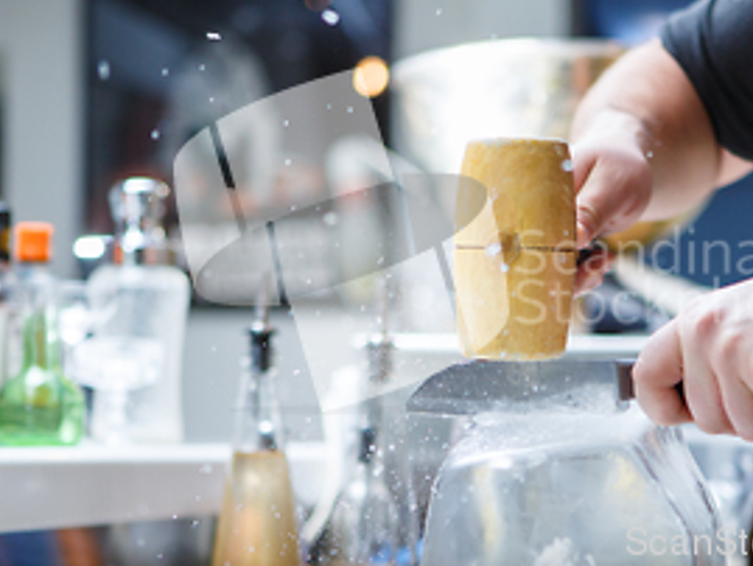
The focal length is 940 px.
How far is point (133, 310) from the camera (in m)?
1.350
